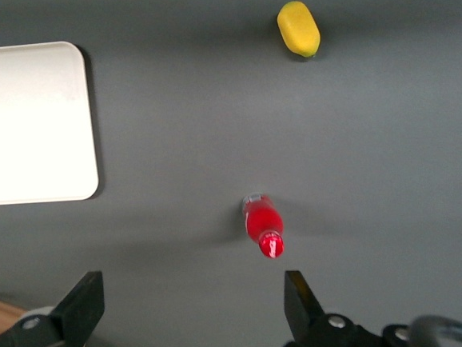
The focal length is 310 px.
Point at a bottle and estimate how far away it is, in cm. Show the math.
Location: (264, 221)
Endpoints: (247, 233), (280, 217)
Size in pixels = sqrt((280 - 247)^2 + (233 - 217)^2) = 37 px
Actual size: about 5.2 cm
Distance = focal length * actual size / size in pixels = 310 * 5.2 / 37 = 43.6 cm
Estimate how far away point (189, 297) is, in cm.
56.5
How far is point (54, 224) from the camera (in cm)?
55.5
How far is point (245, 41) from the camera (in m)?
0.50
